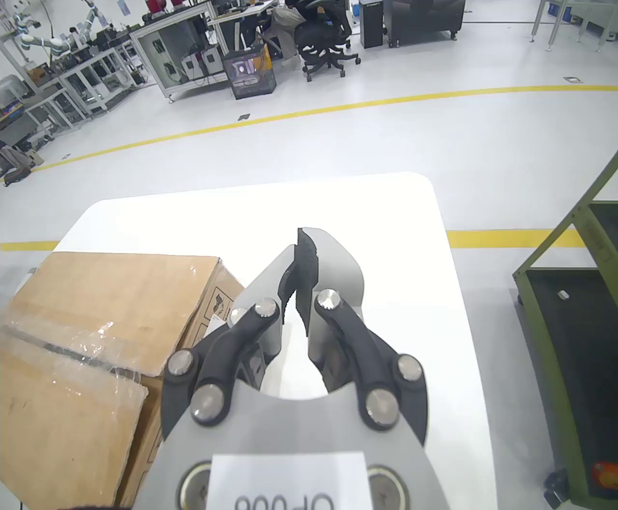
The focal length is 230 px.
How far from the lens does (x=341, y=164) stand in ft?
4.972

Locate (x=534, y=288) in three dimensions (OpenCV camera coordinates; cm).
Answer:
(78.7, 16.0, 74.6)

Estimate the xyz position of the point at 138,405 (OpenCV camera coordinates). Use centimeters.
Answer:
(-12.9, 12.6, 16.7)

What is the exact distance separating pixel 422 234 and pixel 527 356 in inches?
31.22

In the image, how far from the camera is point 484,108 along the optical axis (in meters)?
1.585

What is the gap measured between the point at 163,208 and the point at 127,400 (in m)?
0.526

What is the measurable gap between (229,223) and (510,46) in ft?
11.160

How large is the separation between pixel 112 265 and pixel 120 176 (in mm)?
2368

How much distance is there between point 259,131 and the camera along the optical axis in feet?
6.472

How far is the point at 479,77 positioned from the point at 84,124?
4983mm

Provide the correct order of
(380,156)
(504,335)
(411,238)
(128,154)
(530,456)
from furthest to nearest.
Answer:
(128,154)
(380,156)
(504,335)
(530,456)
(411,238)

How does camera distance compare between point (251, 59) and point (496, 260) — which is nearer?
point (496, 260)

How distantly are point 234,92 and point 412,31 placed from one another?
213.1cm

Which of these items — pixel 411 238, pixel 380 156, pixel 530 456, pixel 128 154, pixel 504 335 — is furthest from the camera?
pixel 128 154

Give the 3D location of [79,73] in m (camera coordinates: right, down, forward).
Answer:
(-3.285, -2.456, 3.032)

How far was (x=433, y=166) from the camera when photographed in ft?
4.425

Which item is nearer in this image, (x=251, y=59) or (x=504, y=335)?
(x=504, y=335)

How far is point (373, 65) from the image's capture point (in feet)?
7.660

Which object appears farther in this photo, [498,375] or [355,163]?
[355,163]

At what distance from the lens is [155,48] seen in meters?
2.563

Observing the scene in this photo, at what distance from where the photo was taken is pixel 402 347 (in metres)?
0.297

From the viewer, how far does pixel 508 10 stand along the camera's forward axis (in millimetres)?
2820

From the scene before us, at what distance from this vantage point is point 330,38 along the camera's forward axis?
225.9 centimetres
